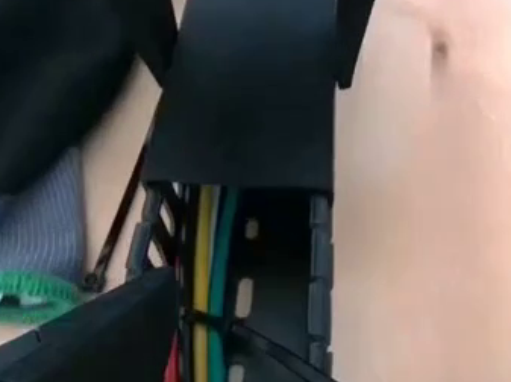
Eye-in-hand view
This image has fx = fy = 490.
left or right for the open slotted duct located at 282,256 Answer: Left
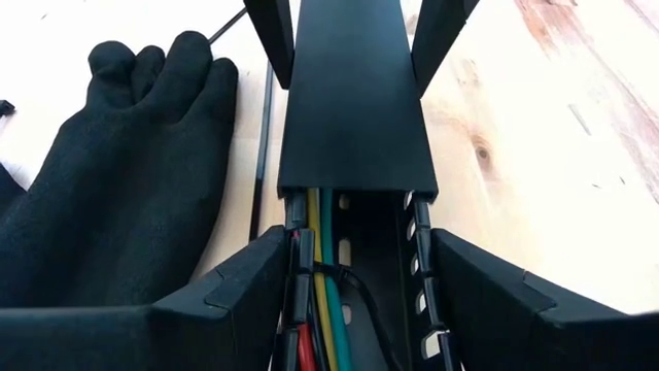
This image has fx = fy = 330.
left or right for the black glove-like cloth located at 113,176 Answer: Left
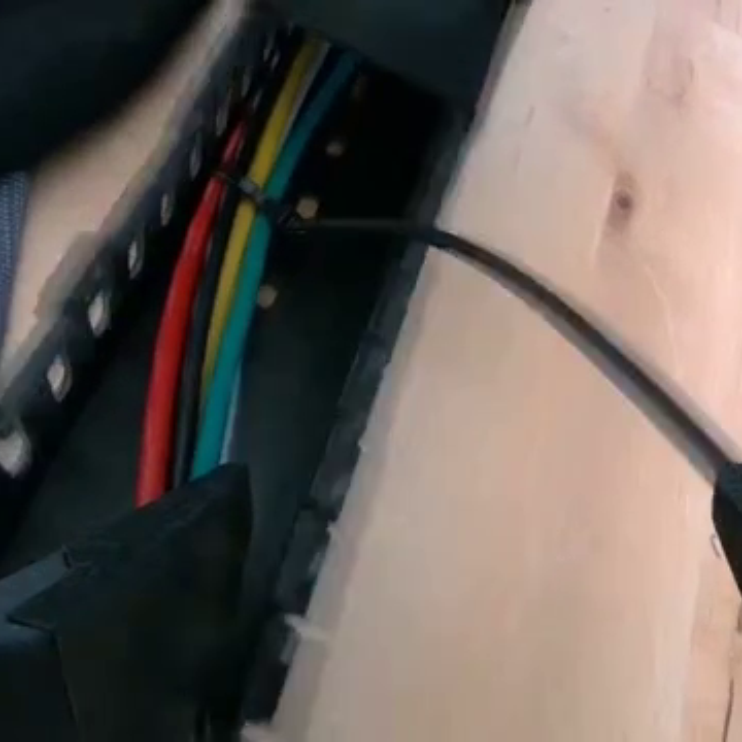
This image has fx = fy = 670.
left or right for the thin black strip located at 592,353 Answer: Right
